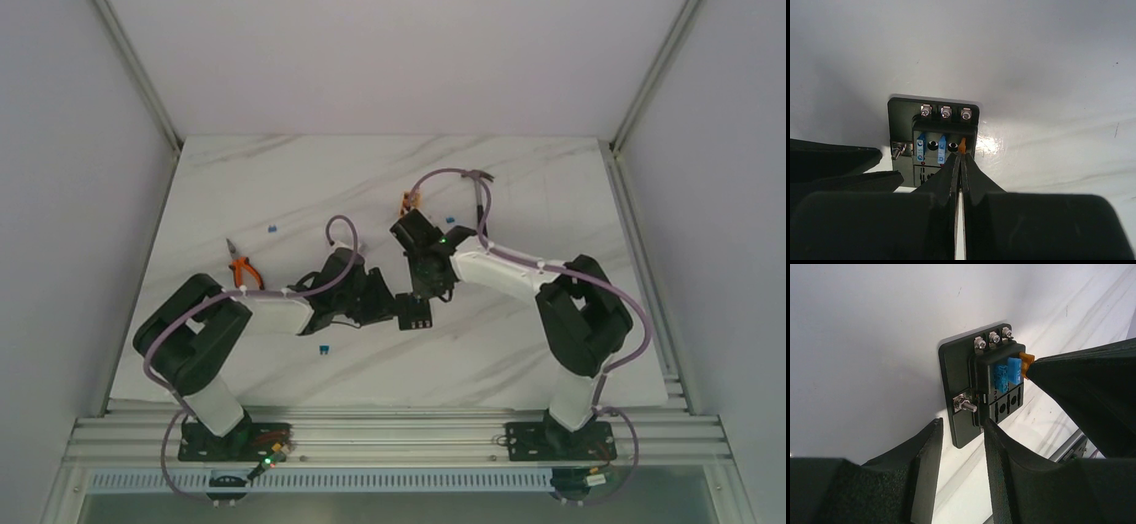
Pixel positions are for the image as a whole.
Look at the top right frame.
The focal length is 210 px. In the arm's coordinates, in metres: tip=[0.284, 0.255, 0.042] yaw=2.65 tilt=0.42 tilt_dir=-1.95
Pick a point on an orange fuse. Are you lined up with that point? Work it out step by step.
Orange fuse: pixel (963, 144)
Where the gripper would land: (958, 147)
Error right in the image ≈ 0.004 m
Error up in the image ≈ 0.005 m
Image right, in the arm's axes = (cos(yaw), sin(yaw)) = (cos(2.65), sin(2.65)) = (-0.882, 0.472)
Image up, in the arm's axes = (-sin(yaw), cos(yaw)) = (-0.472, -0.882)
Move = error right × image right + error up × image up = 0.004 × (-0.882, 0.472) + 0.005 × (-0.472, -0.882) = (-0.006, -0.003) m
Goal = tip + move = (0.284, 0.255) + (-0.006, -0.003) = (0.278, 0.252) m
Length of the move = √((-0.006)² + (-0.003)²) = 0.007 m
Lined up (within 0.02 m)? 0.007 < 0.02, so yes
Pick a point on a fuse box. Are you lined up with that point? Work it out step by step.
Fuse box: pixel (933, 116)
Where the gripper would land: (958, 147)
Error right in the image ≈ -0.020 m
Error up in the image ≈ 0.020 m
Image right, in the arm's axes = (cos(yaw), sin(yaw)) = (cos(2.65), sin(2.65)) = (-0.882, 0.472)
Image up, in the arm's axes = (-sin(yaw), cos(yaw)) = (-0.472, -0.882)
Move = error right × image right + error up × image up = -0.020 × (-0.882, 0.472) + 0.020 × (-0.472, -0.882) = (0.008, -0.027) m
Goal = tip + move = (0.284, 0.255) + (0.008, -0.027) = (0.292, 0.228) m
Length of the move = √(0.008² + (-0.027)²) = 0.028 m
Lined up (within 0.02 m)? 0.028 ≥ 0.02, so no
